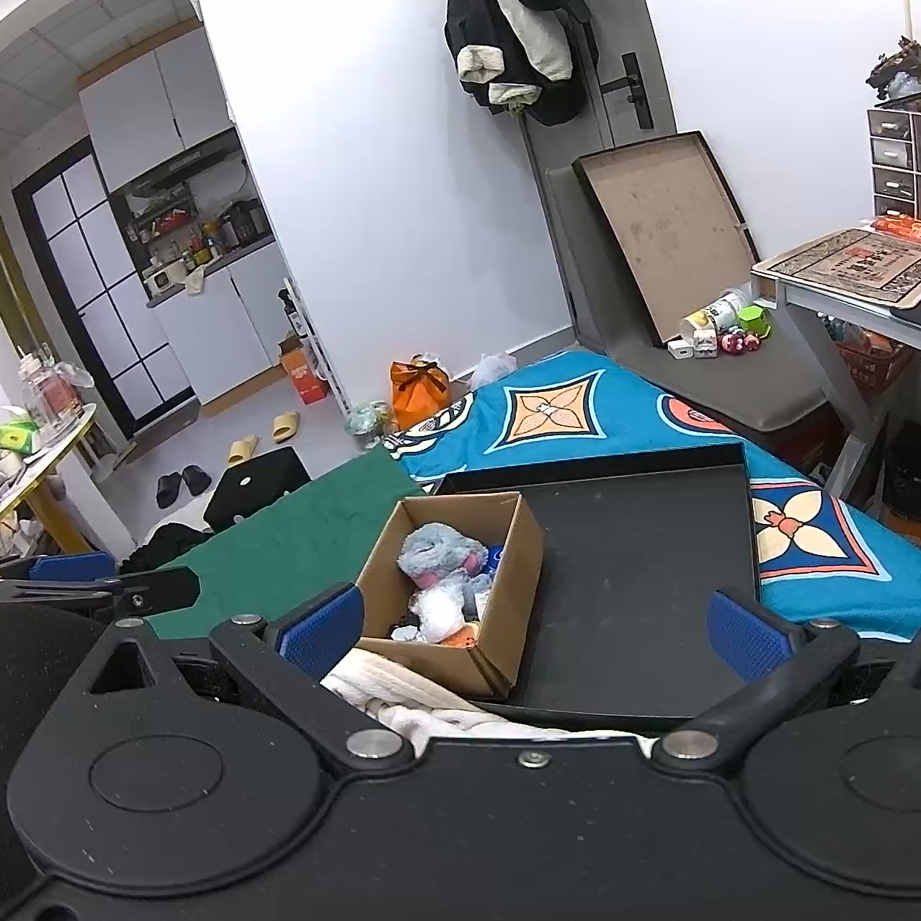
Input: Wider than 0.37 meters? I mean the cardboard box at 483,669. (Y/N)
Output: N
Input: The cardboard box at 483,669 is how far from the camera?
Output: approximately 45.2 centimeters
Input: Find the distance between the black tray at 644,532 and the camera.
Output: approximately 62.4 centimeters
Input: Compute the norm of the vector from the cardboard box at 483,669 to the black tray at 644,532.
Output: approximately 26.4 centimeters
